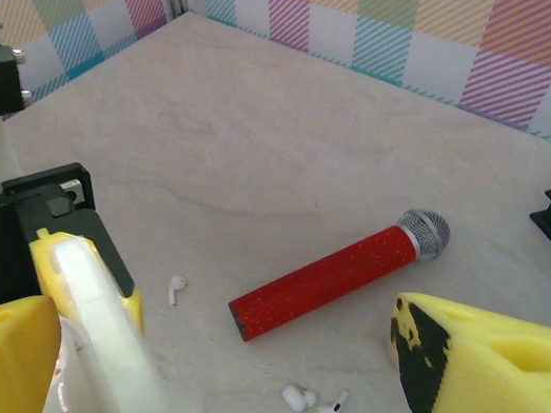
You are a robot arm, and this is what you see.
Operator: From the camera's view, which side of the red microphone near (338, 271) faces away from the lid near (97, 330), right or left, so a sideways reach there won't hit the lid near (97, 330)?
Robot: Right
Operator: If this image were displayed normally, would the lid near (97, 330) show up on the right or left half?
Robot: Left
